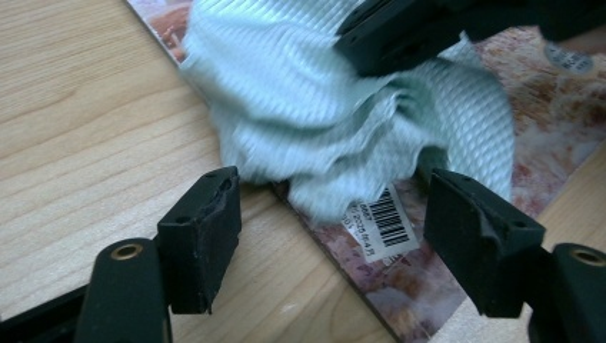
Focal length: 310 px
Which has the lower depth value, the spot at pixel (405, 157) or the spot at pixel (473, 269)?
Options: the spot at pixel (473, 269) | the spot at pixel (405, 157)
the spot at pixel (473, 269)
Tell me how far into the scene the spot at pixel (169, 169) sits, measured from the camera.
Options: 8.1 in | 14.8 in | 4.4 in | 27.1 in
4.4 in
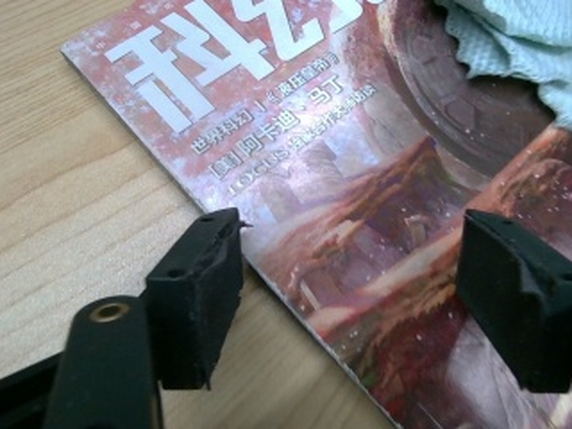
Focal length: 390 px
Which has the lower depth value, the spot at pixel (356, 304) or the spot at pixel (199, 269)?
Options: the spot at pixel (356, 304) | the spot at pixel (199, 269)
the spot at pixel (199, 269)
Tell me how far into the scene the spot at pixel (336, 365) sits, measured from the camera.
Options: 3.9 in | 7.7 in
3.9 in
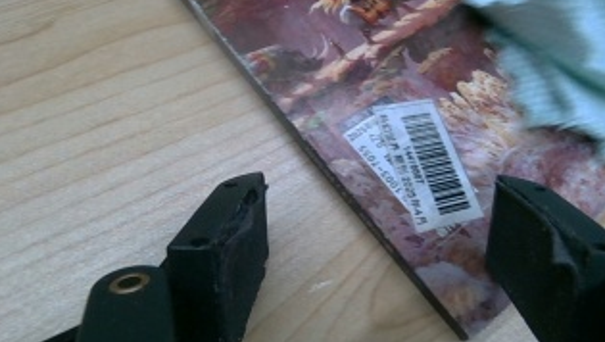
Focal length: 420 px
Which has the lower depth value, the spot at pixel (573, 294) or the spot at pixel (513, 171)?
Options: the spot at pixel (513, 171) | the spot at pixel (573, 294)
the spot at pixel (573, 294)
Tell me how far into the scene the spot at pixel (298, 137) sits, measured from the camera.
Options: 2.6 in | 4.7 in
4.7 in
